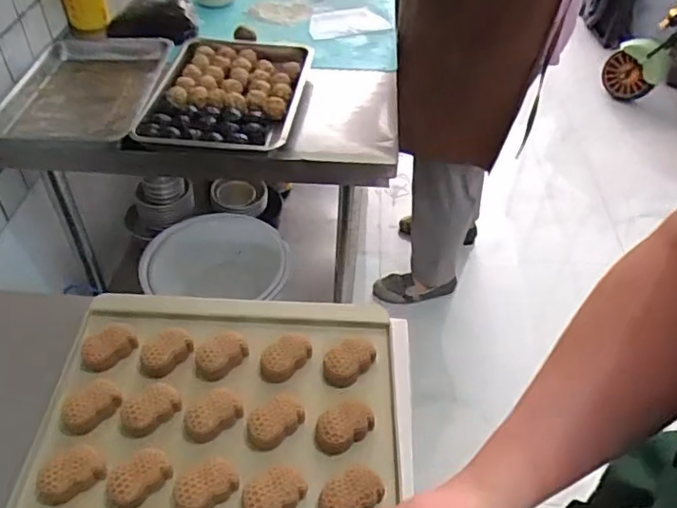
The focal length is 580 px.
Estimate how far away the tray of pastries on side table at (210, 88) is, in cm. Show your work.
Opposite edges: (129, 135), (312, 48)
True size ≈ 41.0 cm
Apparent size = √((312 - 129)² + (135 - 48)²) = 203 px
Distance from the camera = focal length · true size / apparent size = 580 · 41.0 / 203 = 117.1 cm
